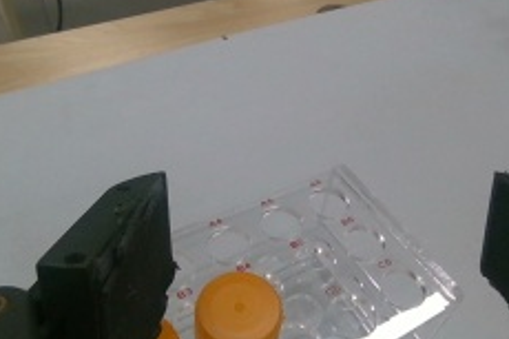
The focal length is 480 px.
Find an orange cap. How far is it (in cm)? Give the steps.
Position in the image: (237, 311)
Endpoints: (195, 321), (279, 321)
Span in the image = 279 - 195 = 84 px
Real span ≈ 1.9 cm
Depth = focal length * real span / span in the image = 480 * 1.9 / 84 = 10.9 cm
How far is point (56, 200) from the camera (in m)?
0.283
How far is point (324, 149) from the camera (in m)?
0.334
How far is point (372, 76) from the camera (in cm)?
39.9
